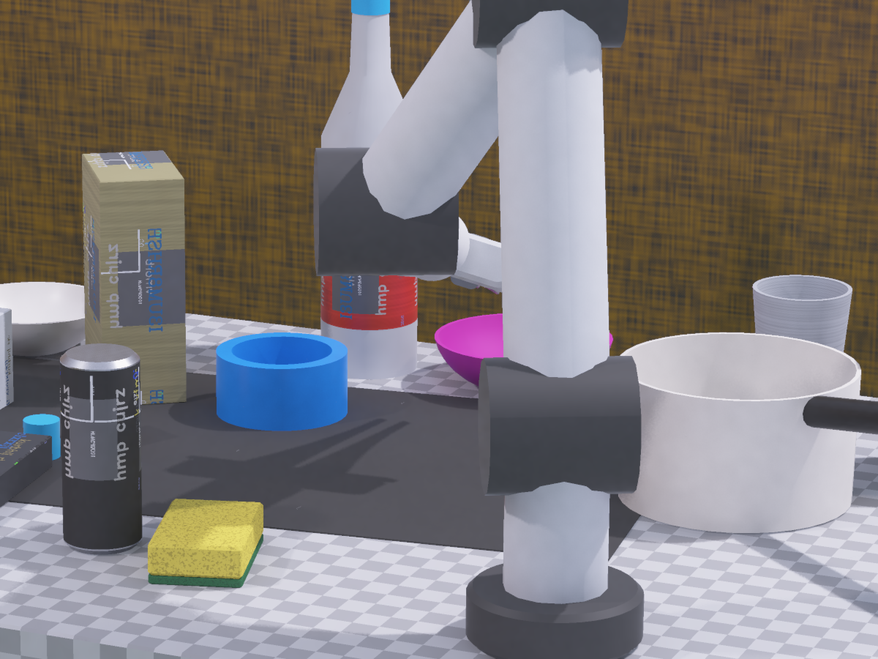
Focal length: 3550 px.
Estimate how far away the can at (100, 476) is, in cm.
237.2
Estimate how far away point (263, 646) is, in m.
2.210
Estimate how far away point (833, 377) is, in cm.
252.0
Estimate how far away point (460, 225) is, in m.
2.463
